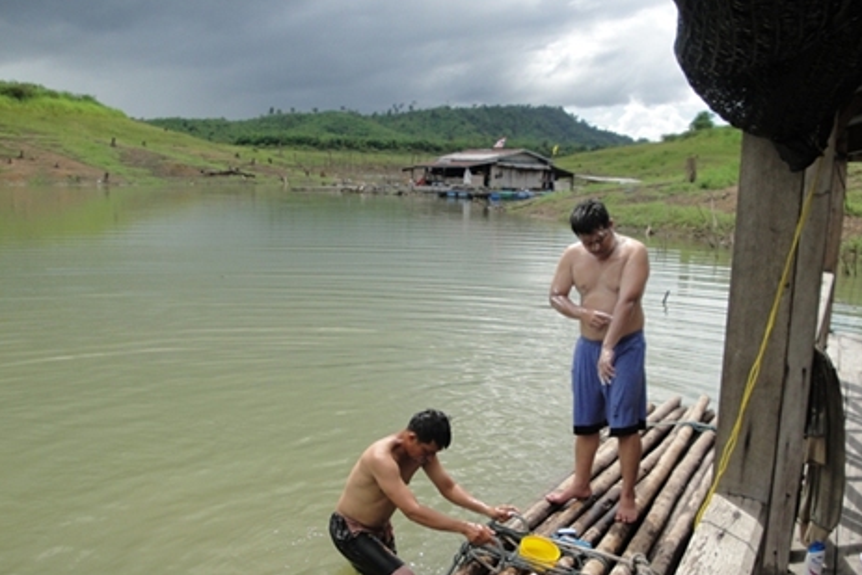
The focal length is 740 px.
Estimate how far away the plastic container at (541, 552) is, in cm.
359.6
